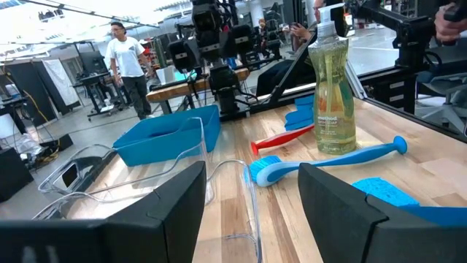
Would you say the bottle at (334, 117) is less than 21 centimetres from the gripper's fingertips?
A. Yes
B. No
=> B
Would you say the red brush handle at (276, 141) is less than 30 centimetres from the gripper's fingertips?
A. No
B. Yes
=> A
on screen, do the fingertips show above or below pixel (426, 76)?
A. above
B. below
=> B
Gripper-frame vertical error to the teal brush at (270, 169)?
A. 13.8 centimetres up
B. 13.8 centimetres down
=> B
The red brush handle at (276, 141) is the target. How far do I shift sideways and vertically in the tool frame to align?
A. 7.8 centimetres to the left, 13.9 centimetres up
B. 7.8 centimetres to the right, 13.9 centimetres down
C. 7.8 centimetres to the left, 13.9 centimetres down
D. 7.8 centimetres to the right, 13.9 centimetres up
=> B
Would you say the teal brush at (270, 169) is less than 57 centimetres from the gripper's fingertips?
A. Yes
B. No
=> A
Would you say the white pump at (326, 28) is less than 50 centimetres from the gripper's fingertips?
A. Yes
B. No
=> A
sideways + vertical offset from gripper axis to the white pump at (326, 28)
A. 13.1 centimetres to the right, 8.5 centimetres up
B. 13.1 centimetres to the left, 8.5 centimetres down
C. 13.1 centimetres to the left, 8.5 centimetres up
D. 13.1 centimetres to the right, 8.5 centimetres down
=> A
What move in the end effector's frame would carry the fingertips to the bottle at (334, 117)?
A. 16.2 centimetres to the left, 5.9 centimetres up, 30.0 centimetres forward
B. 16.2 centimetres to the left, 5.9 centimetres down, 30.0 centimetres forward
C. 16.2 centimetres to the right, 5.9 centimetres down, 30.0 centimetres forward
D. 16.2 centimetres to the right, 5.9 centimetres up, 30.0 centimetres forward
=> C
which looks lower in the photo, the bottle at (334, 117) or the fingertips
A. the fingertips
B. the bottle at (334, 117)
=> A
